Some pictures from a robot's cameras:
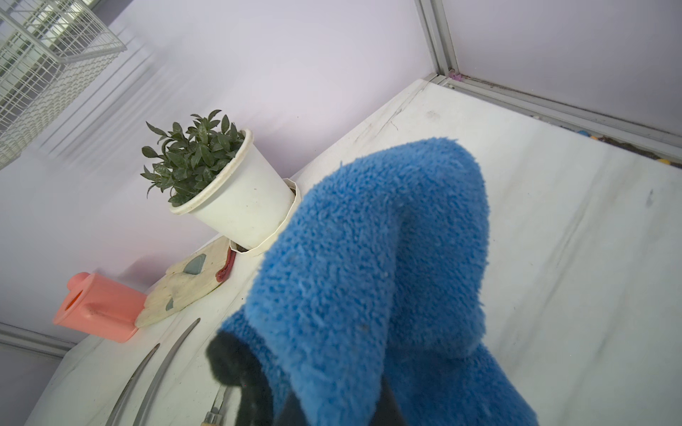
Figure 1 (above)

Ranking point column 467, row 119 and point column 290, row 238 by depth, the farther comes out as point column 467, row 119.
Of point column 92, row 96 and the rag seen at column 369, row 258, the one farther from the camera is point column 92, row 96.
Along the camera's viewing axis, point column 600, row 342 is 15 centimetres out.
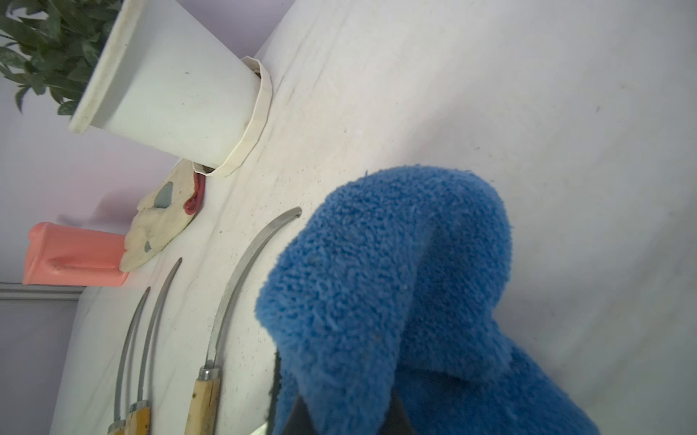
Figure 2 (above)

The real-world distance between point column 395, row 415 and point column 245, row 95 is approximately 31 centimetres.
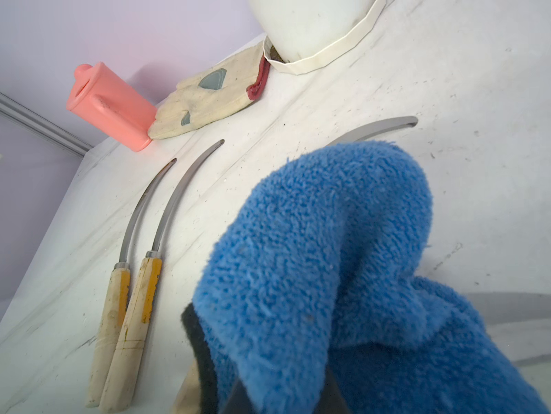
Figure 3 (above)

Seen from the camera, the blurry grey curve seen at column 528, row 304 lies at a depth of 11 centimetres.
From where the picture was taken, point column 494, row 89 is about 16 centimetres away.
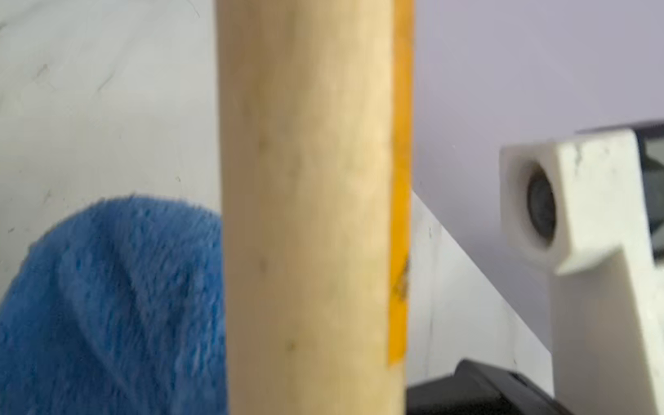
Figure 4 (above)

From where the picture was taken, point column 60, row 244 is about 15 centimetres away.
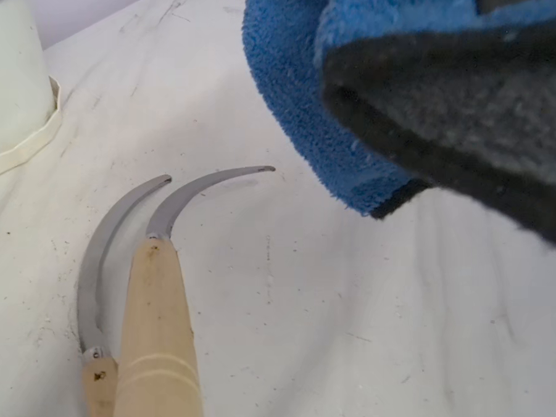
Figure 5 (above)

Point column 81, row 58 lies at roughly 47 centimetres from the camera.
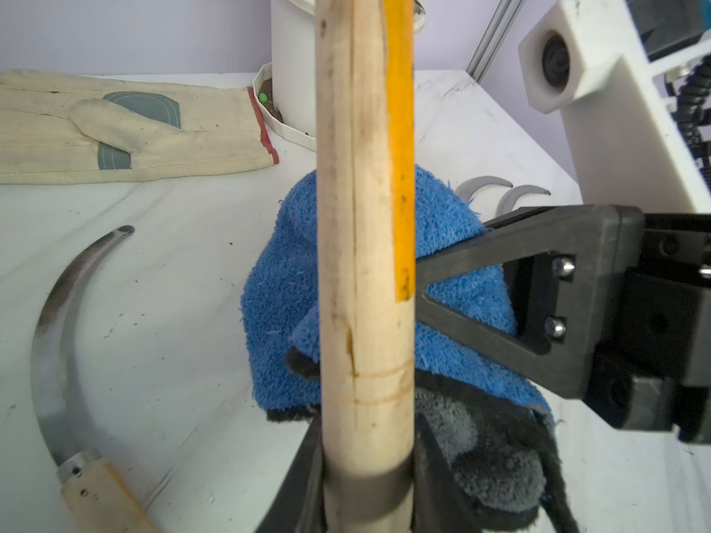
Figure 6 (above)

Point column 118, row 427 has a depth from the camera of 20 centimetres.
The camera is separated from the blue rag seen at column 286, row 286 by 13 centimetres.
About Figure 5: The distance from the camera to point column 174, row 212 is 31 centimetres.
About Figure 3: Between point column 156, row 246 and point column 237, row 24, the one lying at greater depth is point column 237, row 24.
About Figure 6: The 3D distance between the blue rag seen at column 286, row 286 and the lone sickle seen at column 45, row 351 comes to 19 centimetres.
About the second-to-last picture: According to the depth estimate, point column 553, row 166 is 9 centimetres from the camera.
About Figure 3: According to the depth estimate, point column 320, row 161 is 8 centimetres from the camera.
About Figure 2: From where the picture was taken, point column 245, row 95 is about 28 centimetres away.
